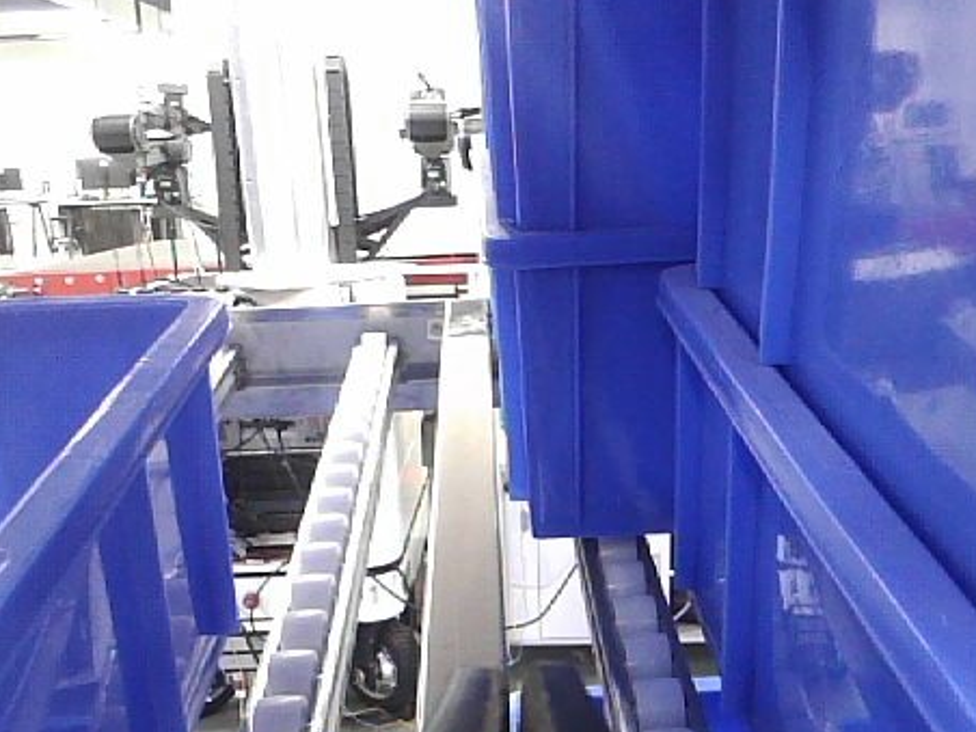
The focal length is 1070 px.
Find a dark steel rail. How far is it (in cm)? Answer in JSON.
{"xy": [463, 514], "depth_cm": 60.9}
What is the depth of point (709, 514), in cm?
48.7
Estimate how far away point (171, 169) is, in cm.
220.1
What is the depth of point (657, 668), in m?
0.510
